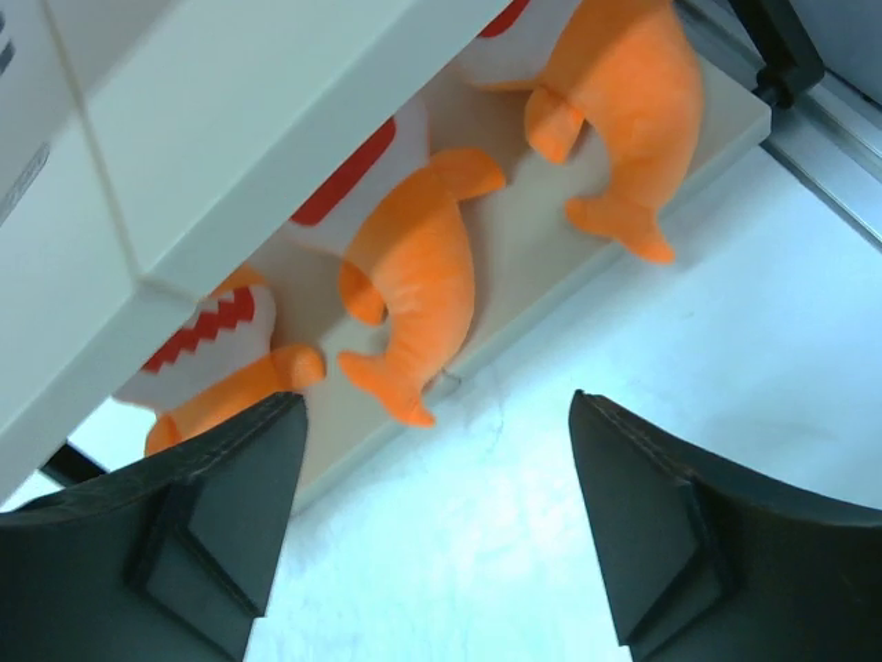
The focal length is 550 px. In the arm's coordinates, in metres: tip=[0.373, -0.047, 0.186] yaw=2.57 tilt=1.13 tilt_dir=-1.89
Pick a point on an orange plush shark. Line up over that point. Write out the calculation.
Orange plush shark: at (611, 65)
Going straight down, the gripper lands at: (585, 420)
Error right in the picture: about 0.040 m
Error up in the picture: about 0.167 m
Picture right, in the arm's axes = (cos(yaw), sin(yaw)) = (cos(2.57), sin(2.57)) = (-0.841, 0.541)
Picture up, in the arm's axes = (-sin(yaw), cos(yaw)) = (-0.541, -0.841)
Move = error right * picture right + error up * picture up = 0.040 * (-0.841, 0.541) + 0.167 * (-0.541, -0.841) = (-0.124, -0.119) m
New position = tip + move = (0.373, -0.047) + (-0.124, -0.119) = (0.249, -0.166) m
Distance to move = sqrt((-0.124)^2 + (-0.119)^2) = 0.172 m
Lined up before moving (within 0.02 m)? 0.172 >= 0.02, so no
